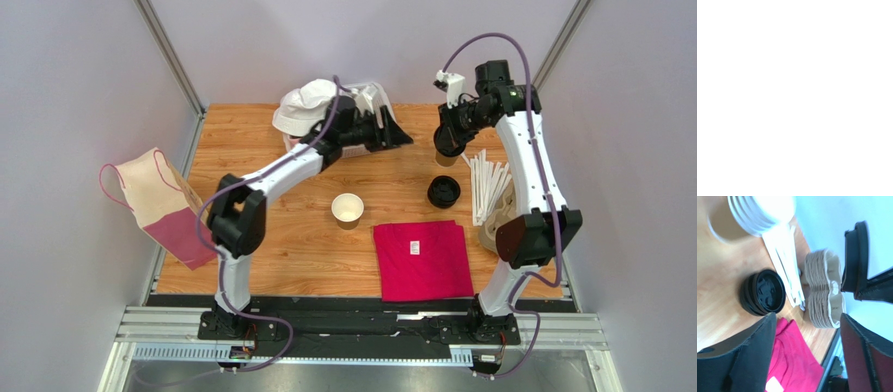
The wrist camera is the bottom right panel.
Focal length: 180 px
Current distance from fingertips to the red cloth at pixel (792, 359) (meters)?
0.301 m.
